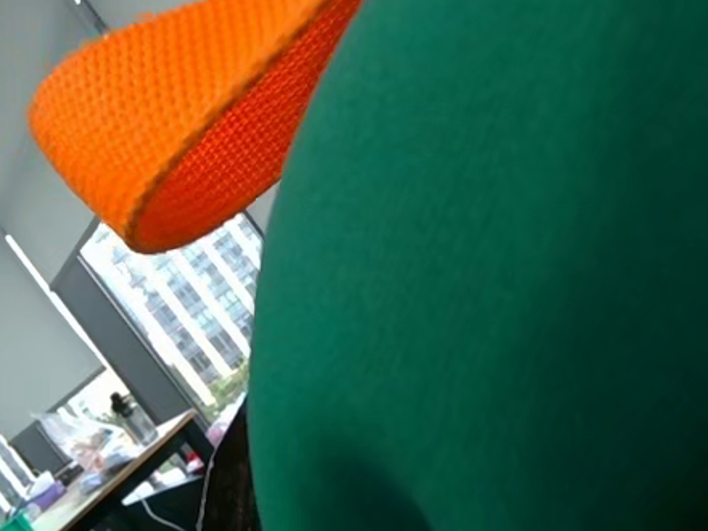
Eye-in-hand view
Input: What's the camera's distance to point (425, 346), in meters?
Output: 0.054 m
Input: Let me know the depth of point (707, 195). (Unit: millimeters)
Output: 51 mm
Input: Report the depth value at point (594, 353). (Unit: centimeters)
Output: 5.6 cm
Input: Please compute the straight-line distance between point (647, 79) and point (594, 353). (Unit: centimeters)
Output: 2.3 cm
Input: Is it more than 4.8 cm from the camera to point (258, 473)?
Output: yes
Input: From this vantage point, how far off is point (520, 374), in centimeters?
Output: 5.5 cm
